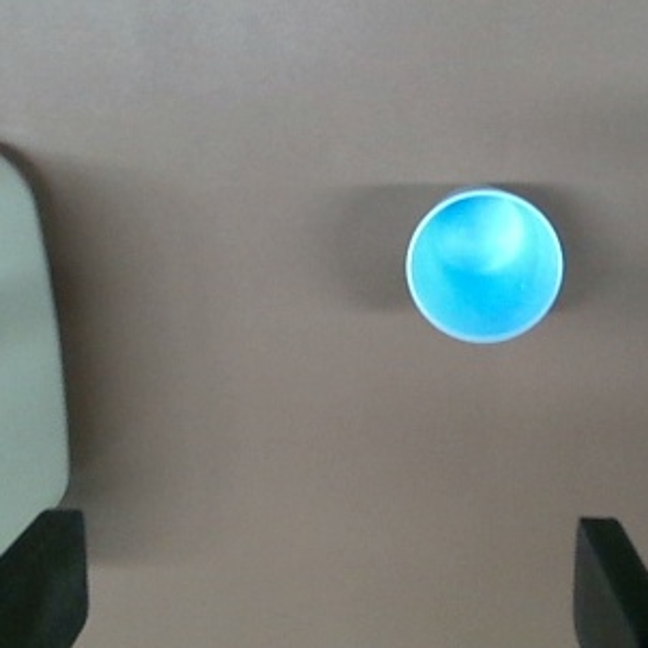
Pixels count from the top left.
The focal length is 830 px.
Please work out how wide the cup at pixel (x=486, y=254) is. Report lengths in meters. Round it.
0.08 metres
